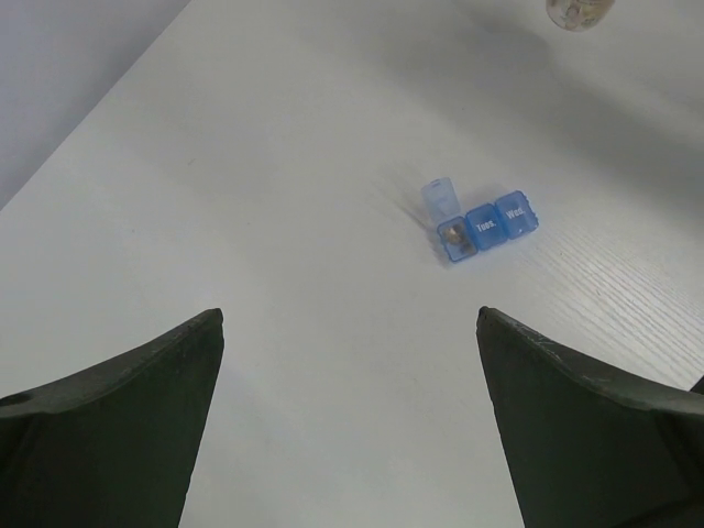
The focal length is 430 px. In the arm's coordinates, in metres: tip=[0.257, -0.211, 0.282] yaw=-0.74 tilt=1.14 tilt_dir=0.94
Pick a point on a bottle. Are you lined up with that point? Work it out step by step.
Bottle: at (580, 21)
Going straight down, the gripper lands at: (418, 350)
Error right in the picture ~ 0.154 m
Error up in the picture ~ 0.266 m
Picture right, in the arm's axes = (cos(yaw), sin(yaw)) = (cos(-0.74), sin(-0.74)) = (0.738, -0.674)
Picture up, in the arm's axes = (-sin(yaw), cos(yaw)) = (0.674, 0.738)
Move = error right * picture right + error up * picture up = 0.154 * (0.738, -0.674) + 0.266 * (0.674, 0.738) = (0.293, 0.093) m
Target = tip + move = (0.257, -0.211) + (0.293, 0.093) = (0.550, -0.118) m
Distance to move = sqrt(0.293**2 + 0.093**2) = 0.307 m
Lined up (within 0.02 m)? 0.307 >= 0.02, so no
